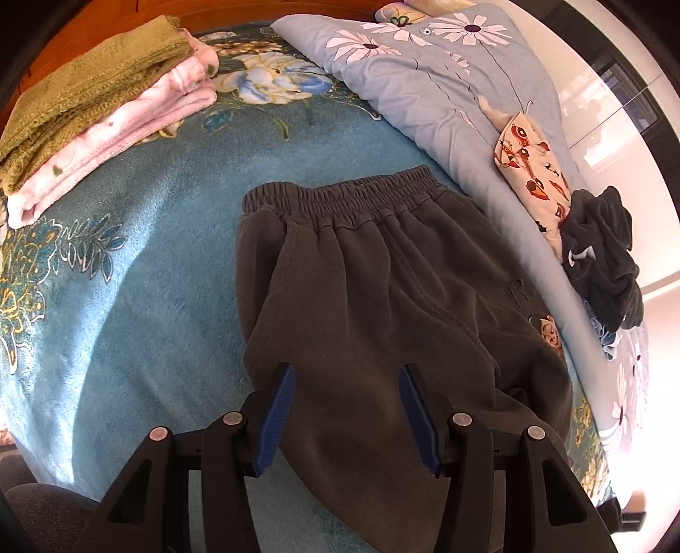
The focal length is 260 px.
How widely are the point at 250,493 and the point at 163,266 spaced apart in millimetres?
189

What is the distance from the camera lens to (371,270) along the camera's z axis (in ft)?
0.636

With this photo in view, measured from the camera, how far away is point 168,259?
177 millimetres

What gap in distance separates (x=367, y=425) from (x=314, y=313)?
7.8cm

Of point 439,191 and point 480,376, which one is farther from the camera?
point 439,191

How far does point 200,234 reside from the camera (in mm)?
192

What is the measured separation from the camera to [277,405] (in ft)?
0.281

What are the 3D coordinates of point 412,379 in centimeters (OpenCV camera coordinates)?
(2.8, 3.2, 9.9)

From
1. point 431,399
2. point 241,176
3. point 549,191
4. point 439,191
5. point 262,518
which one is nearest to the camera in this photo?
point 431,399

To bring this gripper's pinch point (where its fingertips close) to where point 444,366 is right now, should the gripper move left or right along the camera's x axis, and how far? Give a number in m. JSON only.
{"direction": "right", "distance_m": 0.071}

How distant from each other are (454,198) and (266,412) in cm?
27.5

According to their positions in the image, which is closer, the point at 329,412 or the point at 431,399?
the point at 431,399

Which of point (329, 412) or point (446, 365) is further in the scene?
point (446, 365)

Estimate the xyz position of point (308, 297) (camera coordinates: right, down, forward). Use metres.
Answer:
(-0.023, -0.002, 0.169)

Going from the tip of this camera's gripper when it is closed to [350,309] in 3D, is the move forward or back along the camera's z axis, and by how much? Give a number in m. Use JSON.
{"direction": "forward", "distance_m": 0.052}

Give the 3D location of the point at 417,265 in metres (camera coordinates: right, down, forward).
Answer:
(0.061, -0.028, 0.210)

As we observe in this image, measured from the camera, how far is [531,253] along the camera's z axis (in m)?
0.298

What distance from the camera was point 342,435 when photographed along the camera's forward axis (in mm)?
143

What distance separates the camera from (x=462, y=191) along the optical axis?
323 millimetres

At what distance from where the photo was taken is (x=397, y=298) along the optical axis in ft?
0.629

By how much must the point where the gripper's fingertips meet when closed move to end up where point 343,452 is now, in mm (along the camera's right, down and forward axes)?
(0, 58, 8)

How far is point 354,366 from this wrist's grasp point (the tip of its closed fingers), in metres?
0.032

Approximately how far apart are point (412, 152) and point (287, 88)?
212mm

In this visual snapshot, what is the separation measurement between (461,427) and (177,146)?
334 mm

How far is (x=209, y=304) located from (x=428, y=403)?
167 mm

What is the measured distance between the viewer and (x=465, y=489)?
0.046m

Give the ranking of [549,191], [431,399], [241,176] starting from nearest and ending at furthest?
[431,399] → [241,176] → [549,191]
